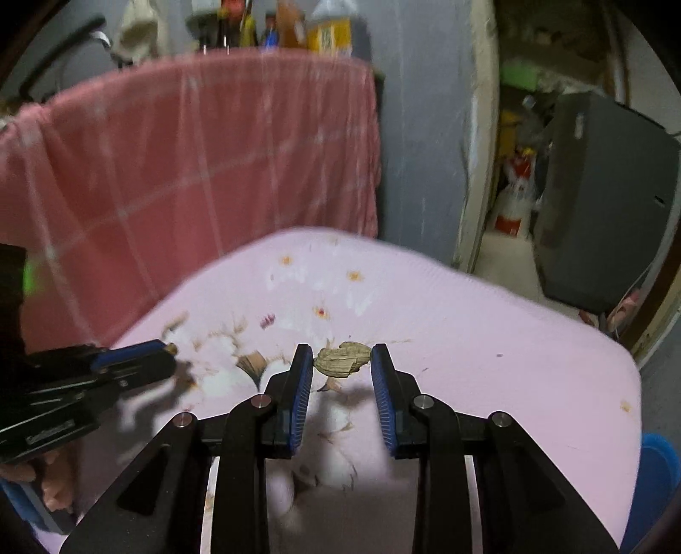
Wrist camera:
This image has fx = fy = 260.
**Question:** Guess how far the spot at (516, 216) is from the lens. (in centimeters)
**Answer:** Approx. 117.2 centimeters

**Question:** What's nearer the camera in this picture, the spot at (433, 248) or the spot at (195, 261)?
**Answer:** The spot at (195, 261)

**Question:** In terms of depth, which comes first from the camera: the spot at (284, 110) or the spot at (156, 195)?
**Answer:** The spot at (156, 195)

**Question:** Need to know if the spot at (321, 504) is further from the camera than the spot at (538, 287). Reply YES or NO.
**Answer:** NO

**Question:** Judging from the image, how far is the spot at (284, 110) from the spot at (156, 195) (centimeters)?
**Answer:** Approx. 20.3 centimeters

